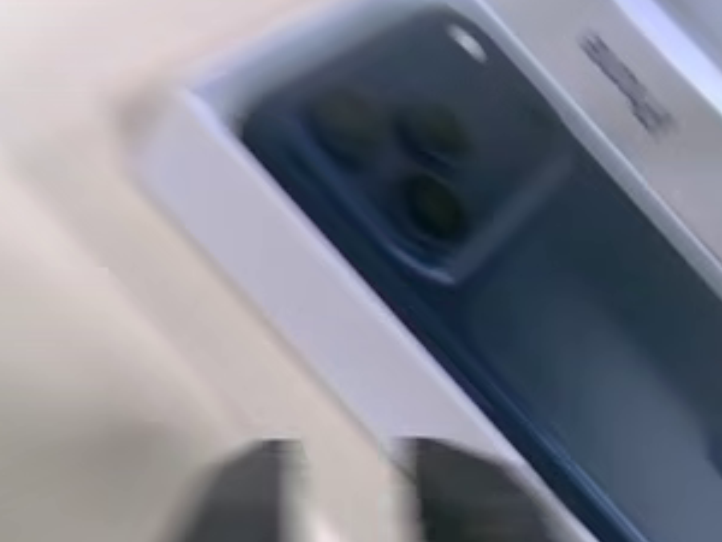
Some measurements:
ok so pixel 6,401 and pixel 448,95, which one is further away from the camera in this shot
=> Pixel 448,95 is more distant.
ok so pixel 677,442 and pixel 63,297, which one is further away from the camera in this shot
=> Pixel 677,442 is more distant.
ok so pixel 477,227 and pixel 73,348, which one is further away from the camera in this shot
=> Pixel 477,227 is more distant.
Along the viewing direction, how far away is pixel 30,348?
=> 4.8in.
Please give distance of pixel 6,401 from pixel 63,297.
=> Straight line: 0.8in.
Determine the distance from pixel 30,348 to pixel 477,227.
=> They're about 2.8in apart.
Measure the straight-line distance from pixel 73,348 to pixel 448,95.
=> About 3.2in, straight-line.
